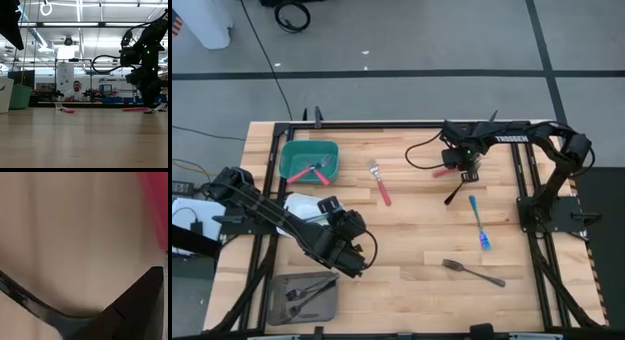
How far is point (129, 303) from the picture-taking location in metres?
0.077

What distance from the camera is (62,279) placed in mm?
125

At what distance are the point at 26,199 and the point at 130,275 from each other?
4.6 centimetres

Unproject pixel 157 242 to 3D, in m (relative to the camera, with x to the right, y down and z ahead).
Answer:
(0.027, -0.005, 0.115)

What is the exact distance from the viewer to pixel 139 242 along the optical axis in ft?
0.381

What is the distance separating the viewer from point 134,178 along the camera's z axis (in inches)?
4.19

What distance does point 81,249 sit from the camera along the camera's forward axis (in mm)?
119

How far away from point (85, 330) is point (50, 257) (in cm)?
5.8

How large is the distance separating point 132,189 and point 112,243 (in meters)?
0.021

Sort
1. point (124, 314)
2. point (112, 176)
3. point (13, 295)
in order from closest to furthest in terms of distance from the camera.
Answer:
point (124, 314)
point (112, 176)
point (13, 295)

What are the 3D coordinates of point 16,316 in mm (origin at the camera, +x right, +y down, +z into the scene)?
(-24, 23, 133)

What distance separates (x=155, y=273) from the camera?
0.096m

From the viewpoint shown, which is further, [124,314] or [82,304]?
[82,304]

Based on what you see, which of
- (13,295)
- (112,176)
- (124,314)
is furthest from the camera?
(13,295)

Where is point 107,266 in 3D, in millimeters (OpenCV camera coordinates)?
(9, 4, 121)

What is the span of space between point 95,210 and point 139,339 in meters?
0.060

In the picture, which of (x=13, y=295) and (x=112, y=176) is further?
(x=13, y=295)

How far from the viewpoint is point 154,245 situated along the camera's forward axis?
4.56 inches

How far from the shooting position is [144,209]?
11.1 cm

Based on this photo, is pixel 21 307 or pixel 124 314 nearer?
pixel 124 314

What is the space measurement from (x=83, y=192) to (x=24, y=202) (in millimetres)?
20

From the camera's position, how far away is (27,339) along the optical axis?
13.7 centimetres

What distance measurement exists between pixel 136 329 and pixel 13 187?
70 mm
